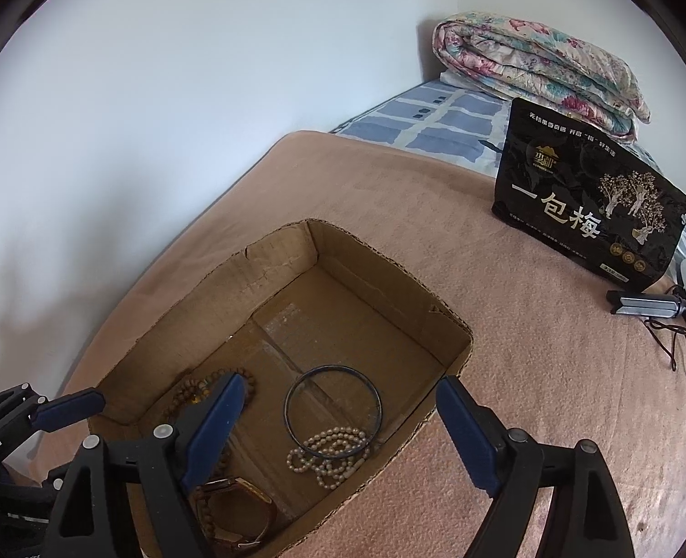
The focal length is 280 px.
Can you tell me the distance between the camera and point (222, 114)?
1.063ft

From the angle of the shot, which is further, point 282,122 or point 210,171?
point 282,122

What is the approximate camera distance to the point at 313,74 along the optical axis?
0.418 metres

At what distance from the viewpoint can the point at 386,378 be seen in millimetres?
196

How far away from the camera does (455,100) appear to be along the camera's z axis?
615mm

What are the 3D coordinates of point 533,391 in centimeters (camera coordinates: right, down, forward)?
(15.6, 8.8, 17.5)

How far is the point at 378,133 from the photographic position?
1.573 ft

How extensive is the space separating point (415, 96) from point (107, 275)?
2.656 feet

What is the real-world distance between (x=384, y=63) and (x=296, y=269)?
650 mm

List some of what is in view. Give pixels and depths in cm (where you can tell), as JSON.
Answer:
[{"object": "gold watch", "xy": [239, 512], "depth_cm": 13.8}, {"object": "dark thin bangle", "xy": [333, 410]}, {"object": "open cardboard box", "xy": [449, 332], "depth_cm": 16.8}, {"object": "white pearl string", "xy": [331, 449]}, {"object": "folded floral quilt", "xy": [535, 77]}, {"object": "black snack bag", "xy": [590, 223]}]

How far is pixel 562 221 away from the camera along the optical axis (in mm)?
227

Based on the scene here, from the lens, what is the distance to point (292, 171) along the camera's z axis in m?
0.386

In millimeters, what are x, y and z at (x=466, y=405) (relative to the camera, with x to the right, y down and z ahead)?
(44, 44, 85)

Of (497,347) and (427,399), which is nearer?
(427,399)

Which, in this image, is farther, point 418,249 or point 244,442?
point 418,249

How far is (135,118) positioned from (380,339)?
0.366 meters

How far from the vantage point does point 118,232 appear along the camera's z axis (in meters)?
0.267

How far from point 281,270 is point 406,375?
0.451 feet
